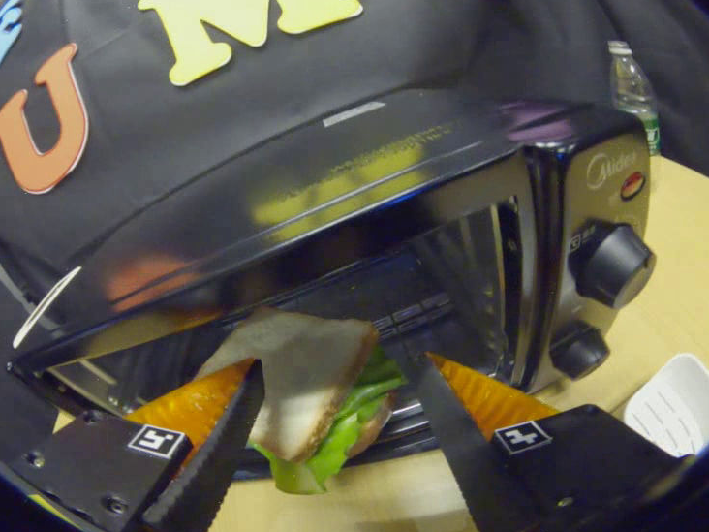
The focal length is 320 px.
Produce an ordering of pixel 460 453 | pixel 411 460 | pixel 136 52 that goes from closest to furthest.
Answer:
pixel 460 453, pixel 411 460, pixel 136 52

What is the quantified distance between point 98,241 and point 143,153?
23.2 centimetres

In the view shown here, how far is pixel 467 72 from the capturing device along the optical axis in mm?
397

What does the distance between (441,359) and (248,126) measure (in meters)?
0.461

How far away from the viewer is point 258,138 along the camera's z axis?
439 millimetres

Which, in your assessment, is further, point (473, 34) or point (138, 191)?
point (138, 191)

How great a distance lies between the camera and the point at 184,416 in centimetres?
9.1

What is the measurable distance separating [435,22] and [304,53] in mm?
233

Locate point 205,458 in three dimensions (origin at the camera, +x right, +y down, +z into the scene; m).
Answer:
(-0.043, 0.069, 0.068)

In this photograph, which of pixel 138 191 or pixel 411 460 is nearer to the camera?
pixel 411 460

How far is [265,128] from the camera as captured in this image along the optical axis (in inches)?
17.03

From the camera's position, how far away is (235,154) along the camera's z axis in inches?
17.55

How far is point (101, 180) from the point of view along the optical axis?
39.9 centimetres

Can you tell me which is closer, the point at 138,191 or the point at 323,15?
the point at 323,15

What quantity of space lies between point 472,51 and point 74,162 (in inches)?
30.02

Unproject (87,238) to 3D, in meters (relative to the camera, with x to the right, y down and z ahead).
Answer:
(-0.533, -0.047, 0.447)

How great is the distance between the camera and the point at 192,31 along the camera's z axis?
30.2 cm

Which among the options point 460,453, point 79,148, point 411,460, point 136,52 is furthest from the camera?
point 79,148

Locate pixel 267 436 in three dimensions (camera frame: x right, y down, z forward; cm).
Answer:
(-5.0, 12.1, 15.9)

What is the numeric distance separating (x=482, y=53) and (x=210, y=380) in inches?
23.60

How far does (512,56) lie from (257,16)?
0.446 metres

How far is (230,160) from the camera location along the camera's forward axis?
17.65 inches

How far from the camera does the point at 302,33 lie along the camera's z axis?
0.350m
